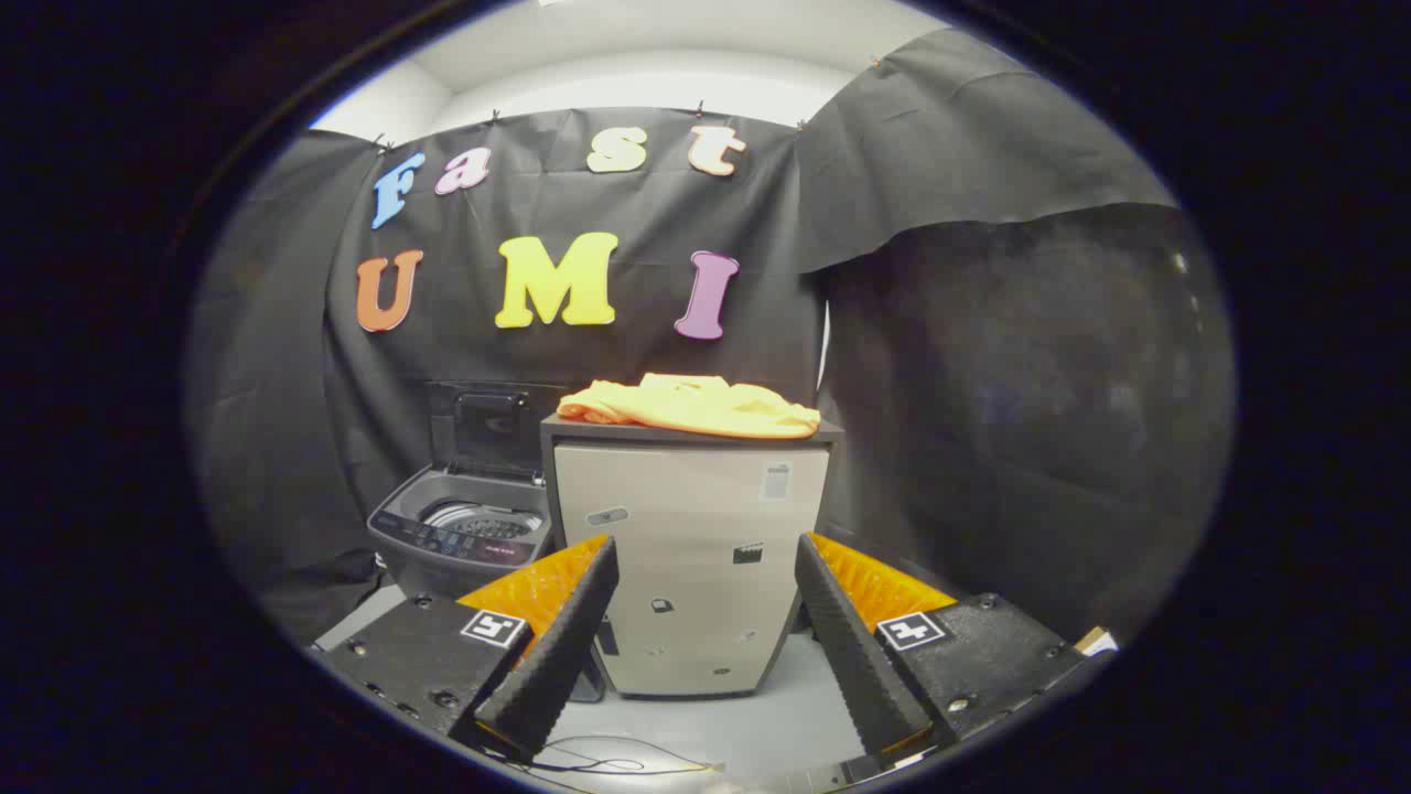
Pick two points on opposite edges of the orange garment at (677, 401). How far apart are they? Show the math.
Real size ≈ 32.7 cm
Opposite edges: (580, 392), (819, 415)
Apparent size = √((819 - 580)² + (415 - 392)²) = 240 px
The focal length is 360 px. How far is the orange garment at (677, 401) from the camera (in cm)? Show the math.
Depth = focal length · real size / apparent size = 360 · 32.7 / 240 = 49.1 cm
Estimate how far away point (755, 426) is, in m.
0.422
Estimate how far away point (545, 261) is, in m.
0.860
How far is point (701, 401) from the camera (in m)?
0.486
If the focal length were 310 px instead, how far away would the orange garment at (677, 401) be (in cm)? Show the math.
Depth = focal length · real size / apparent size = 310 · 32.7 / 240 = 42.2 cm
